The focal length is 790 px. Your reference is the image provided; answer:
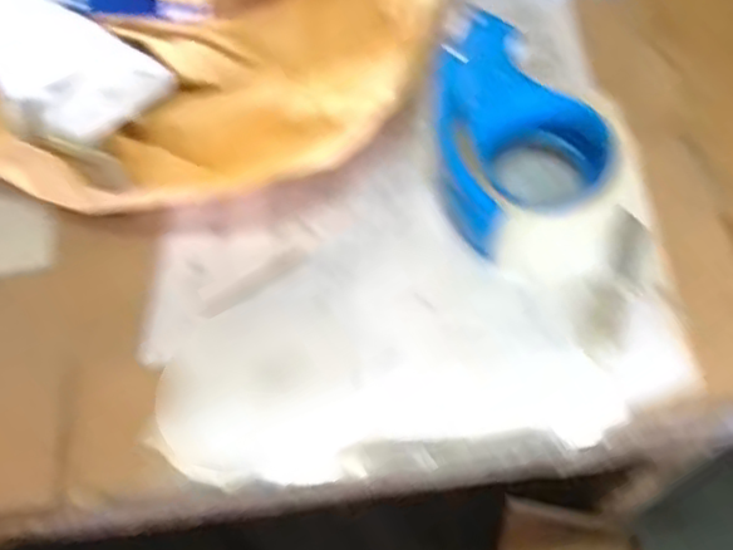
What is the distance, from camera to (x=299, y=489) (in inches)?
17.80

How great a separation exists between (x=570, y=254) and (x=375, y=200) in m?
0.123

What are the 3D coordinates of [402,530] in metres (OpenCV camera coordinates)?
(0.051, 0.346, 1.090)

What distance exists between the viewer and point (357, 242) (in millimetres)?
486

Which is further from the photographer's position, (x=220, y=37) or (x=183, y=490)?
(x=220, y=37)

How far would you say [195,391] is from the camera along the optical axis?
46.4 centimetres

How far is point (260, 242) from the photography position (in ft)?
1.621

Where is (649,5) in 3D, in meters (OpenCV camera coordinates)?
(0.208, -0.198, 0.554)

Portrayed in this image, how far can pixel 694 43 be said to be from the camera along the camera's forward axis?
53.6cm

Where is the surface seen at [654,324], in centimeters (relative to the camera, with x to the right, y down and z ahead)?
(16.7, 2.8, 44.7)

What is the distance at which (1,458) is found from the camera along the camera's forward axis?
458mm

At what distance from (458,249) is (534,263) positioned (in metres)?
0.046

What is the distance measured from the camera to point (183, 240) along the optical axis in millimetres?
499

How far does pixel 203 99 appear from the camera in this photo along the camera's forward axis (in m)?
0.519

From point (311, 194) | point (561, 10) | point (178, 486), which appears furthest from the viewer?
point (561, 10)

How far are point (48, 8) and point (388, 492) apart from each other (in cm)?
38.9

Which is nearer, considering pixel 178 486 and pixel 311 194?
pixel 178 486

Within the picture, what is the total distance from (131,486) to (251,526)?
687 mm

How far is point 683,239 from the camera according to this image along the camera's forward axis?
1.542 ft

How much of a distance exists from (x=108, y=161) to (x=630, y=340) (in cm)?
33.1

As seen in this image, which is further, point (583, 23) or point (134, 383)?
point (583, 23)

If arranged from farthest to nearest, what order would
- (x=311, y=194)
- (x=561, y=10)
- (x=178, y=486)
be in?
1. (x=561, y=10)
2. (x=311, y=194)
3. (x=178, y=486)

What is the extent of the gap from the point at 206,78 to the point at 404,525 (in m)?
0.750
